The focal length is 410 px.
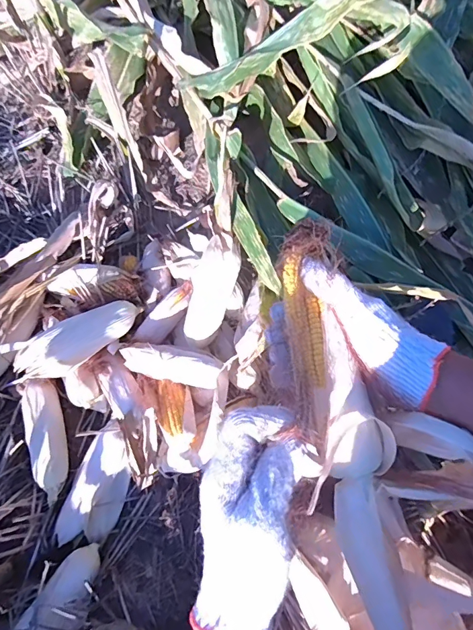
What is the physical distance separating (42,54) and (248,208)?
2.382 feet

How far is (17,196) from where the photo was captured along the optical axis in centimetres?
102.4

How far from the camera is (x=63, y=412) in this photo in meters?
0.77

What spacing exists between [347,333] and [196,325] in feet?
1.61

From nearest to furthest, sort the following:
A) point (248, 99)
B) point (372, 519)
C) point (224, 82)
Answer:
point (372, 519) → point (224, 82) → point (248, 99)

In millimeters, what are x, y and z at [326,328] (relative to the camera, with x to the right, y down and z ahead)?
(72, 10, 326)

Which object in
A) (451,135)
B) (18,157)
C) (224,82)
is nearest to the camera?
(451,135)

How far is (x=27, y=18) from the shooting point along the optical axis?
111.5cm

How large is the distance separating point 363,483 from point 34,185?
1.05 metres

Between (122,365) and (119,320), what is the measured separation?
0.09 meters

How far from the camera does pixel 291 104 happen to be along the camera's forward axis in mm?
963

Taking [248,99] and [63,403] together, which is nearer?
[63,403]

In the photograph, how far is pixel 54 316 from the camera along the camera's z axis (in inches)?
33.14

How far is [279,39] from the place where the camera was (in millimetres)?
775

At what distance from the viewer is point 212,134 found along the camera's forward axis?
34.87 inches

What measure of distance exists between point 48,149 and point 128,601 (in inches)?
40.93

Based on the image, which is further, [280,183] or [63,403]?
[280,183]

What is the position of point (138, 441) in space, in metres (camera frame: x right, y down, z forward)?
(-0.175, 0.225, 0.728)

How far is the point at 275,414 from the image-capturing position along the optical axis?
0.27 metres

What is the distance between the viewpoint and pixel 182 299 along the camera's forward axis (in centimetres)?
83.1

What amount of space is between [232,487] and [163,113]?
1.08 m

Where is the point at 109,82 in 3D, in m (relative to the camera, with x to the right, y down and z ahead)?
(-0.245, -0.450, 0.794)
